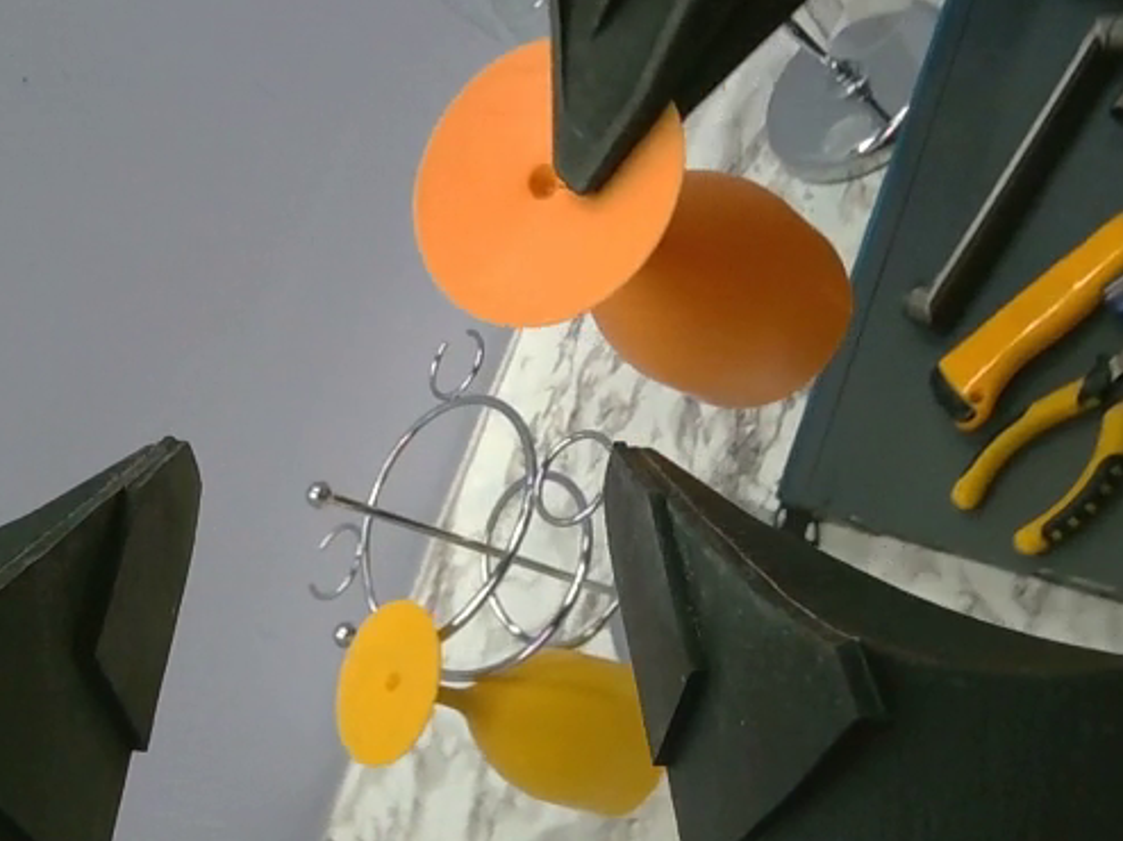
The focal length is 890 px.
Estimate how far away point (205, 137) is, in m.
0.740
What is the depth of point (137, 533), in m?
0.121
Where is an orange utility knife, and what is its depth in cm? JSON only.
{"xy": [969, 378], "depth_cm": 45.5}
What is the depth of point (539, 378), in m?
0.849
